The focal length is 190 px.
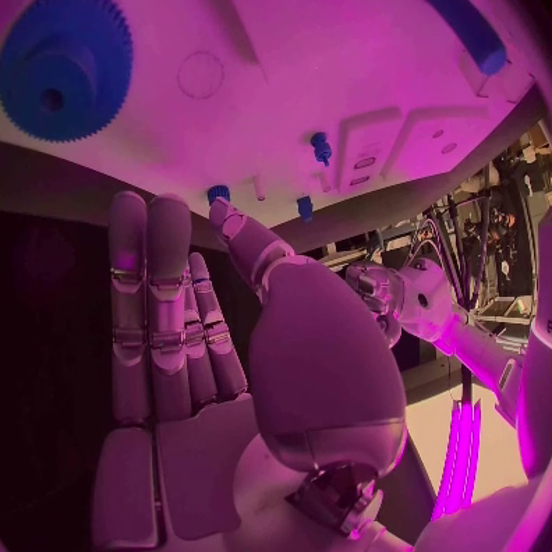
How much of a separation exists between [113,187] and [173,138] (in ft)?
0.24

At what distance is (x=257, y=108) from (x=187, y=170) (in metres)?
0.07

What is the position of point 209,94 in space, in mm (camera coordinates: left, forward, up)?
(33, 80, 79)

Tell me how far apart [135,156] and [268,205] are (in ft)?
0.55

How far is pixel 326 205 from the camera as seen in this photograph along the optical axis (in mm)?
290

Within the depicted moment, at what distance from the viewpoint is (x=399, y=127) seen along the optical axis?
131 millimetres

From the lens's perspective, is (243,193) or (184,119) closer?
(184,119)

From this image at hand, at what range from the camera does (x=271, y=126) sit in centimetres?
11.8

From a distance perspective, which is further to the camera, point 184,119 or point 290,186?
point 290,186

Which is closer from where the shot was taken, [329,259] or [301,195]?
[301,195]

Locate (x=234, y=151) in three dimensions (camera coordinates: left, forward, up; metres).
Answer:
(0.029, 0.130, 0.077)

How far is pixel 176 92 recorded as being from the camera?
7.1 centimetres

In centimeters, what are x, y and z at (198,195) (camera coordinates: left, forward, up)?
(7.4, 16.9, 6.4)

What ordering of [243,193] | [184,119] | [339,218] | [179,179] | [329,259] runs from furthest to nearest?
1. [329,259]
2. [339,218]
3. [243,193]
4. [179,179]
5. [184,119]

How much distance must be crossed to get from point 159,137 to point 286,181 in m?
0.13

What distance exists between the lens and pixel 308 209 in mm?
241

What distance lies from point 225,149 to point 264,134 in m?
0.03

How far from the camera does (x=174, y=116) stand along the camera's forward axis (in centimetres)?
8.3

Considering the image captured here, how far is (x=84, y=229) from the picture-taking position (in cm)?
12.8

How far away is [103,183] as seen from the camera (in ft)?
0.34

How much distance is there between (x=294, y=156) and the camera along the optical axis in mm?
159

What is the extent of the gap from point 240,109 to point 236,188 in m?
0.09

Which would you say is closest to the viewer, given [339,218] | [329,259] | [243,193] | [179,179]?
[179,179]
